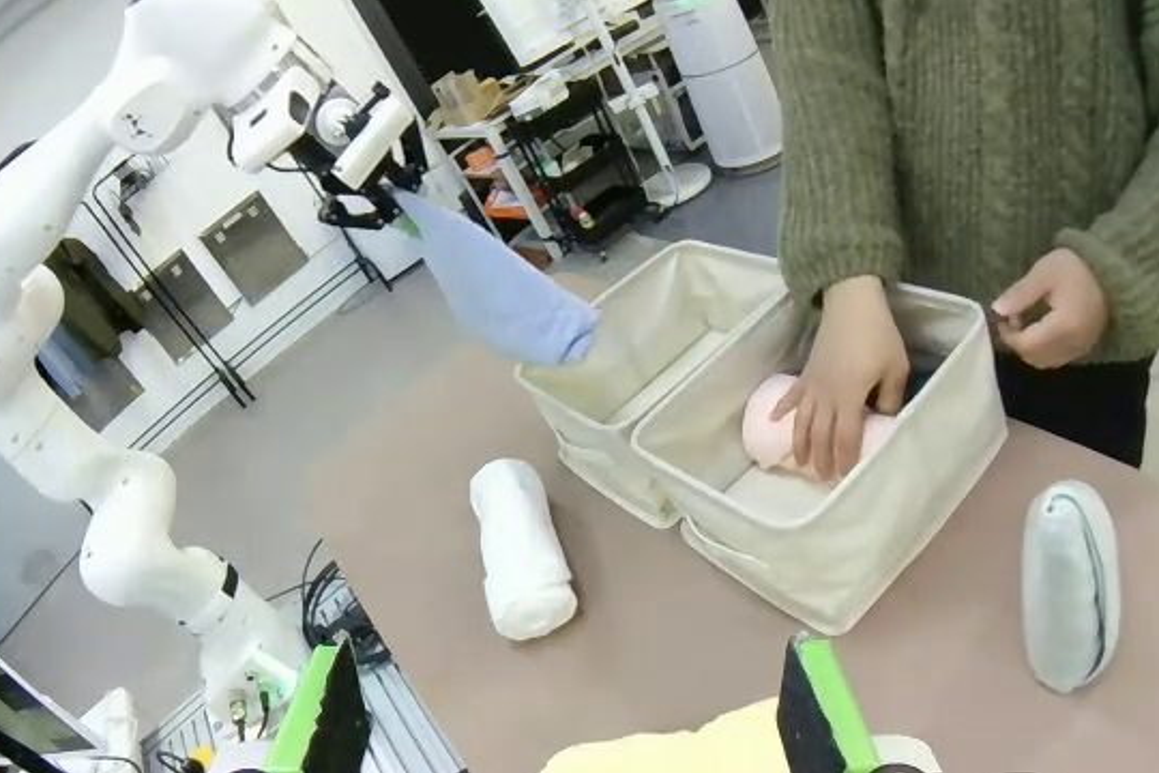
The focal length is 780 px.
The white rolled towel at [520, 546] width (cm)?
I'd put it at 7.8 centimeters.
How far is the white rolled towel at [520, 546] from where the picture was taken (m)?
0.763 meters.
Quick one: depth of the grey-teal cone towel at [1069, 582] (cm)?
About 40.2 centimeters.
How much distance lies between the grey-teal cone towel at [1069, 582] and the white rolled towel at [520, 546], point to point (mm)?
503 millimeters
